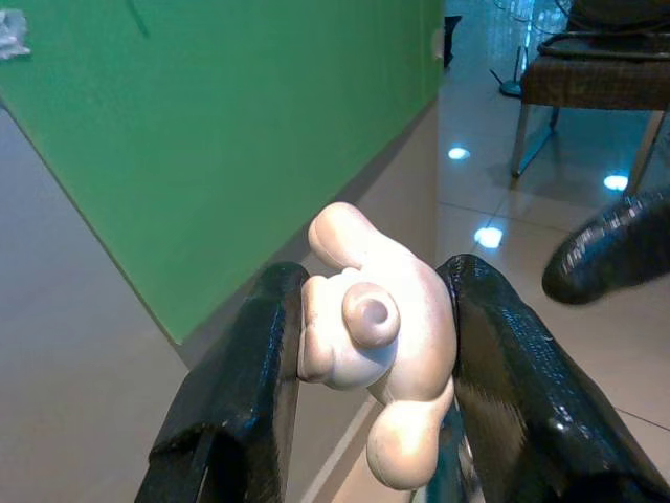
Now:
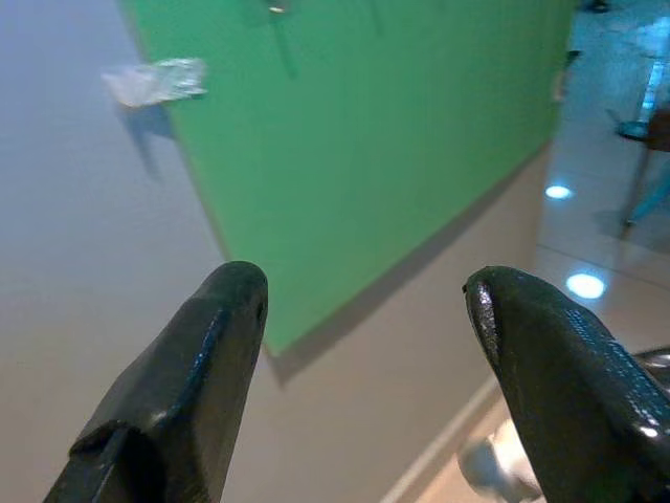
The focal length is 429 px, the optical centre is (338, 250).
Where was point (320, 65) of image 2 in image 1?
[178, 22]
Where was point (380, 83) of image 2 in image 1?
[251, 42]
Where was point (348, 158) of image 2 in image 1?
[226, 125]
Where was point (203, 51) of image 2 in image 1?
[20, 1]
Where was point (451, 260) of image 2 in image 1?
hidden
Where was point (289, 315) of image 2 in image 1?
[186, 298]
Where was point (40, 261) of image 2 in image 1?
out of view
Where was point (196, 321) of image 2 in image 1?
on the gripper
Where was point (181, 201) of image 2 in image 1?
[30, 184]
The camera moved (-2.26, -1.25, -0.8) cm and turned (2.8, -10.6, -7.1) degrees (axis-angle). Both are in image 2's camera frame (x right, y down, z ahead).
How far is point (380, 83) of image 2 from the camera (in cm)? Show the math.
Match in image 1: (251, 42)
Lens distortion: small
With the camera's turn undone = (251, 42) rotated by (-2.8, 10.6, 7.1) degrees = (356, 66)
Disparity in x = 356 - 380 = -24 px
Pixels from centre = 356 - 338 = 18 px
Depth = (focal length × move right - pixels from centre × move ahead) / disparity = (429 × (-2.26) - 18 × (-0.8)) / (-24) = (-969.54 - (-14.4)) / (-24) = -955.14 / (-24) = 39.8 cm
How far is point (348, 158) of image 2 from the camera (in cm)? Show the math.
Match in image 1: (226, 125)
Lens distortion: small
With the camera's turn undone = (226, 125) rotated by (-2.8, 10.6, 7.1) degrees = (323, 143)
Disparity in x = 323 - 348 = -25 px
Pixels from centre = 323 - 338 = -15 px
Depth = (focal length × move right - pixels from centre × move ahead) / disparity = (429 × (-2.26) - (-15) × (-0.8)) / (-25) = (-969.54 - 12) / (-25) = -981.54 / (-25) = 39.3 cm
